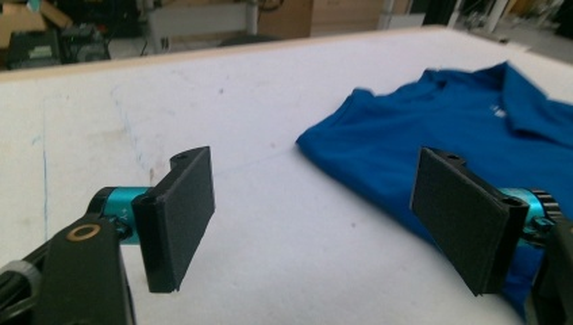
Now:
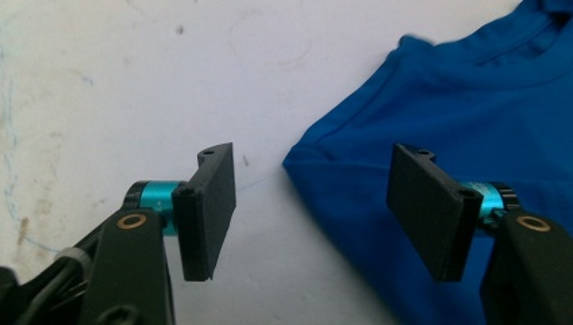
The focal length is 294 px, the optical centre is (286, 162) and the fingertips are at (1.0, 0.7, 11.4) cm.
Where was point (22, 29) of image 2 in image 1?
[125, 90]
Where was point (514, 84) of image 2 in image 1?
[420, 111]
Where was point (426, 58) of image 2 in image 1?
[369, 98]
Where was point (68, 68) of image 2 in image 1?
[158, 107]
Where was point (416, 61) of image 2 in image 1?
[363, 98]
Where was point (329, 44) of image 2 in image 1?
[311, 95]
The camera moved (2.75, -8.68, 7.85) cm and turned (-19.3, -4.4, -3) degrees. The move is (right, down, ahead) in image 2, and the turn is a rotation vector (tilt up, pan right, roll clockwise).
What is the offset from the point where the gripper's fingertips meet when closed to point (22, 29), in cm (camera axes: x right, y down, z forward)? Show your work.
Match in image 1: (125, 90)
Lens distortion: small
Corrected for the turn = (125, 90) rotated by (19.3, 4.4, 3) degrees = (138, -33)
Parallax in x = 138 - 22 = 116 px
Pixels from centre = 138 - 286 = -148 px
Depth = (focal length · move right - pixels from centre · move ahead) / parallax = (294 · 2.75 - (-148) · 7.85) / 116 = (808.5 - (-1161.8)) / 116 = 1970.3 / 116 = 17.0 cm
Right of the camera ≈ -15.4 cm
Down from the camera ≈ -7.8 cm
From the fingertips = (right, down, depth) - fingertips = (-15.4, -7.8, 17.0) - (1.0, 0.7, 11.4) = (-16.4, -8.5, 5.6) cm
Would closing now pinch that exact spot? no
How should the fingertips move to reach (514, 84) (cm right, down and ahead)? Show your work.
Match in image 1: (420, 111)
Lens distortion: small
Corrected for the turn = (420, 111) rotated by (19.3, 4.4, 3) degrees = (474, 3)
Parallax in y = 3 - 84 = -81 px
Pixels from centre = 3 - 162 = -159 px
Depth = (focal length · move down - pixels from centre · move ahead) / parallax = (294 · (-8.68) - (-159) · 7.85) / (-81) = (-2551.92 - (-1248.15)) / (-81) = -1303.77 / (-81) = 16.1 cm
Right of the camera = (x - centre x) · depth / focal length = (514 - 286) · 16.1 / 294 = 12.5 cm
Down from the camera = (y - centre y) · depth / focal length = (84 - 162) · 16.1 / 294 = -4.3 cm
From the fingertips = (right, down, depth) - fingertips = (12.5, -4.3, 16.1) - (1.0, 0.7, 11.4) = (11.5, -5.0, 4.7) cm
Would closing now pinch that exact spot? no
